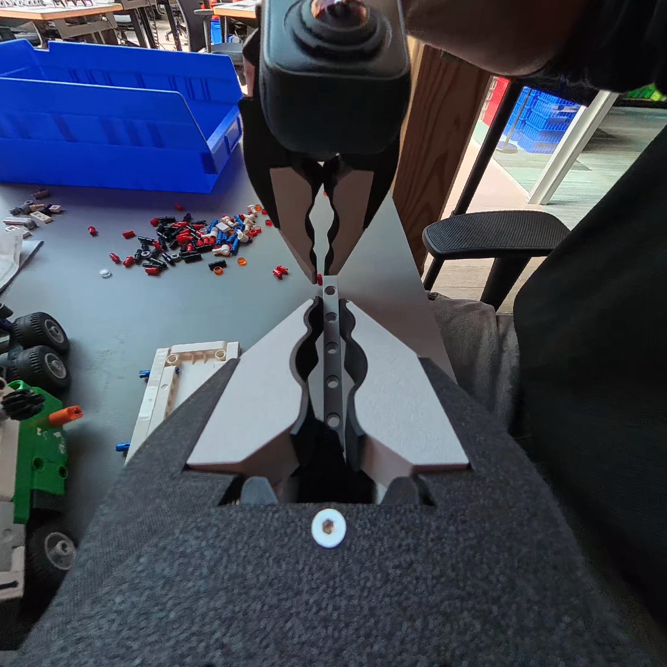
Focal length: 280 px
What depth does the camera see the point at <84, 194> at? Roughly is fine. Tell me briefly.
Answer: Relative to the camera, the point at <84, 194> sits at a depth of 34 centimeters.
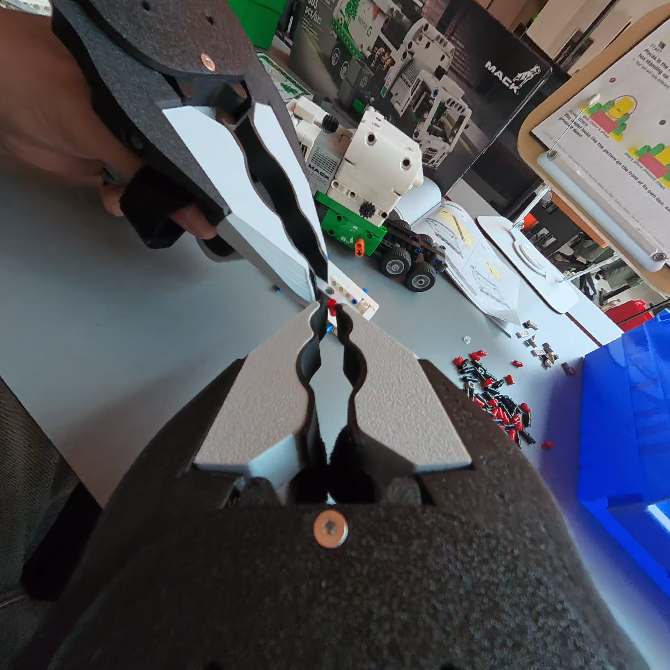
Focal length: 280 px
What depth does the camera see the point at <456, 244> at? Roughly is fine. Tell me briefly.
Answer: Relative to the camera, the point at <456, 244> sits at a depth of 39 centimeters.
